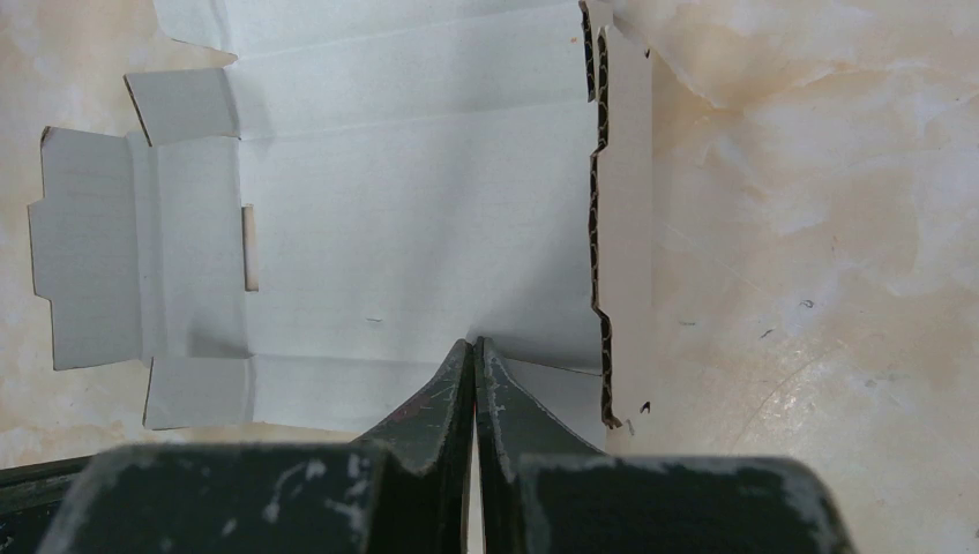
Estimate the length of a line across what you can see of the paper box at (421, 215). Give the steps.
True size ≈ 16.6 cm
Opposite edges: (30, 215), (648, 215)
Size in pixels = 648 - 30 = 618 px
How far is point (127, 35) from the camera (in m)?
0.17
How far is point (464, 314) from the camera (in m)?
0.14
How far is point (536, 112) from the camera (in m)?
0.13
